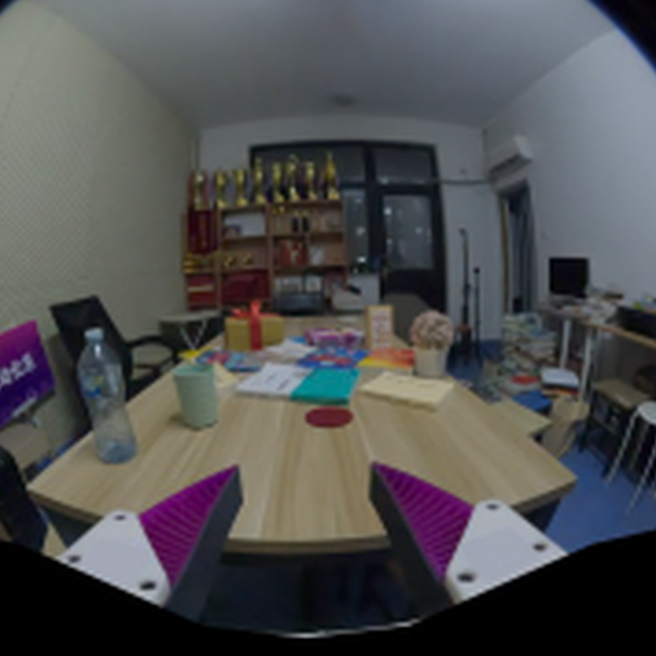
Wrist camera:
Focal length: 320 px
Q1. The spot at (525,160) — depth?
A1. Approximately 260 cm.

Q2. Which object lies further away from the lens, the counter at (281,469) or the spot at (539,351)?
A2. The spot at (539,351).

Q3. Distance from the spot at (149,315) to the counter at (281,469)?
A3. Approximately 267 cm.

Q4. Need depth of the spot at (182,433) from the camera.
A4. Approximately 53 cm.

